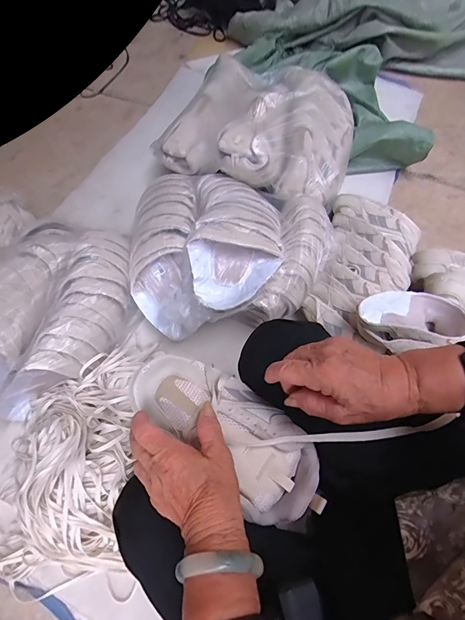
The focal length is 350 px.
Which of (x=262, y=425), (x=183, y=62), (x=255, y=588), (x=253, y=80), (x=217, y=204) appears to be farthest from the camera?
(x=183, y=62)

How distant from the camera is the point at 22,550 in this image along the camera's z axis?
2.149ft

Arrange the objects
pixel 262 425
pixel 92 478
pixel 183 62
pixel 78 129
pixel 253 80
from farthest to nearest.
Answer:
pixel 183 62
pixel 78 129
pixel 253 80
pixel 92 478
pixel 262 425

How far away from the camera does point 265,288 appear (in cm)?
67.7

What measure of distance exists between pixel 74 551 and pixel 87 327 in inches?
15.44

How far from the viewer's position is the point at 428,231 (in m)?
0.969

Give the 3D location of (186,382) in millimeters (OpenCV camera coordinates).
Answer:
(-51, 80, 390)

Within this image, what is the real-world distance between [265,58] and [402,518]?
1280mm

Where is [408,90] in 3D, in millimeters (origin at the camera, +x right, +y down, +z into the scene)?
(593, -740, 1179)

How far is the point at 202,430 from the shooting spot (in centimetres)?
33.2

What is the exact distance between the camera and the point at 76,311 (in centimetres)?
69.7

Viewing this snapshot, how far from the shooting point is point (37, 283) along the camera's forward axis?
28.27 inches

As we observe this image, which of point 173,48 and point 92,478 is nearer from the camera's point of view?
point 92,478

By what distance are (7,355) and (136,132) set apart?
77.3 cm

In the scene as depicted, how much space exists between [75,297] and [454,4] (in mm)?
1718

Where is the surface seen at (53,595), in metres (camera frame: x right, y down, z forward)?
(-0.332, 0.531, 0.651)

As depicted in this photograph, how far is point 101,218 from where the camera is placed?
1016 mm

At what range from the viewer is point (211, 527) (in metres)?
0.269

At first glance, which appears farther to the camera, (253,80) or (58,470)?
(253,80)

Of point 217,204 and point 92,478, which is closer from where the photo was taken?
point 92,478

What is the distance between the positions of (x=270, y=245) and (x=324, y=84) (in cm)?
51.1

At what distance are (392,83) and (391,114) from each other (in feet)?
0.314

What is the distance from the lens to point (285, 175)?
83.8cm
